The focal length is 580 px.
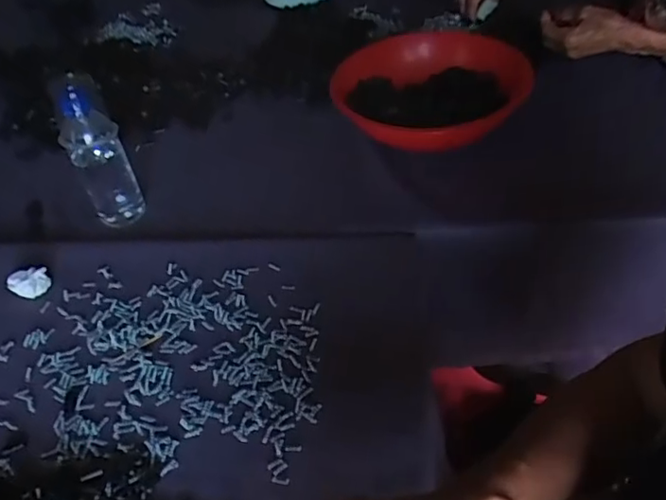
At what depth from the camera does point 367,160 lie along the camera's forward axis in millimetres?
855

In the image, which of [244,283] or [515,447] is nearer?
[515,447]

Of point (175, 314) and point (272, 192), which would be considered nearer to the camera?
point (175, 314)

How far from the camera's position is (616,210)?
656 millimetres

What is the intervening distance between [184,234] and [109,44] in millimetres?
571

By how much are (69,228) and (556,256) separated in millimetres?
592

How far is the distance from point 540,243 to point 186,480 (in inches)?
17.42

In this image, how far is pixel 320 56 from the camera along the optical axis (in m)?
0.96

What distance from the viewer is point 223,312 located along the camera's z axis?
1.928 ft

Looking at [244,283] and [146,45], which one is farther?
[146,45]

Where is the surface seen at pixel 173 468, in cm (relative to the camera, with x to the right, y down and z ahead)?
(-13.1, 17.9, 47.4)

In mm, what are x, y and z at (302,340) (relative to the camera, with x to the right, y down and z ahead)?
(-30, 87, 554)

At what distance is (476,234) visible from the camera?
2.151 ft

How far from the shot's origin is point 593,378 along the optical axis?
0.42 metres

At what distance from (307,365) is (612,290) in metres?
0.41

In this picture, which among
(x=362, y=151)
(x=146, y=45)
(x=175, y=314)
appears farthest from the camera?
(x=146, y=45)

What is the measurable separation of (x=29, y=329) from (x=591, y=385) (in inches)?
20.82

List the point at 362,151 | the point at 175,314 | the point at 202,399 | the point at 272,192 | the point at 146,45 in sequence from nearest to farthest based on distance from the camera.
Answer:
the point at 202,399, the point at 175,314, the point at 362,151, the point at 272,192, the point at 146,45

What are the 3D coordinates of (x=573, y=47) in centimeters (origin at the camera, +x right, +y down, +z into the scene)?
(32.3, -27.1, 77.4)

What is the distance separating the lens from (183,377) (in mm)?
537

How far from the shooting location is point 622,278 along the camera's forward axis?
2.290 feet

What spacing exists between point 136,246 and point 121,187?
13.5cm

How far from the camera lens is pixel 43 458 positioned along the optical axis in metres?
0.49
